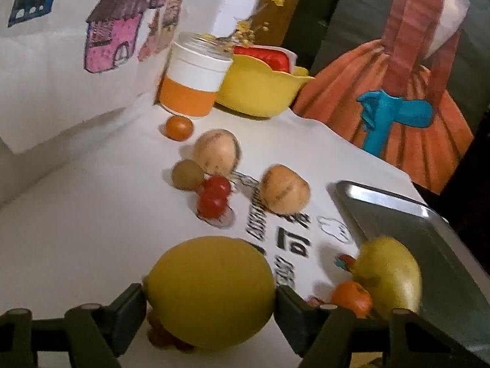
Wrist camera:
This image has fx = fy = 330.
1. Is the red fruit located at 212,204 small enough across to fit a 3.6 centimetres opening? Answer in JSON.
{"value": true}
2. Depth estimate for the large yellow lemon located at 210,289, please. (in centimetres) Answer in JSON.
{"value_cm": 13.3}
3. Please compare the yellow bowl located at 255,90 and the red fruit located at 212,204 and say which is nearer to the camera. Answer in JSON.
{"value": "red fruit"}
